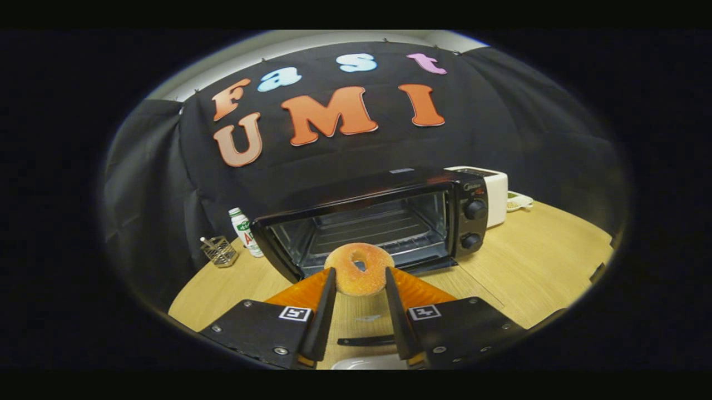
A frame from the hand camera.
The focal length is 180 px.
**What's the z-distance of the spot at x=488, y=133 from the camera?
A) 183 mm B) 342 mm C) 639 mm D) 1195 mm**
C) 639 mm

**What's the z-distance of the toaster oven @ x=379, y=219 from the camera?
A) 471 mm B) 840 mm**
A) 471 mm

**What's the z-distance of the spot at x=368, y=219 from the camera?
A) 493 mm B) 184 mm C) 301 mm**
A) 493 mm

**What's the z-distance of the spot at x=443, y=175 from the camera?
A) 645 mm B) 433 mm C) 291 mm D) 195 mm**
C) 291 mm

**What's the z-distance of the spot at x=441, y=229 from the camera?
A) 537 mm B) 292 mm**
B) 292 mm

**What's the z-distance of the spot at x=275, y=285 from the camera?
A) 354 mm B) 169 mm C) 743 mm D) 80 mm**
A) 354 mm

